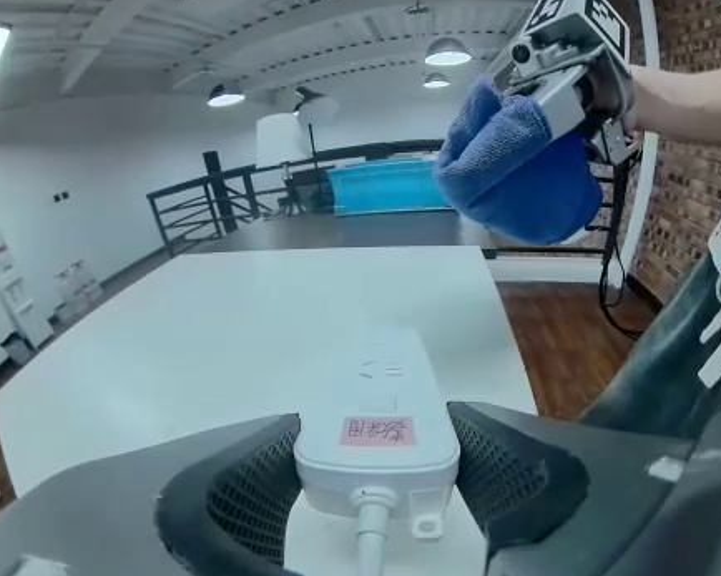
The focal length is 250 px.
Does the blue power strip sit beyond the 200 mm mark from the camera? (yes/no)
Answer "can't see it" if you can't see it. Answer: can't see it
Find the strip and give the pixel. Answer "can't see it" if you can't see it. Answer: (376, 420)
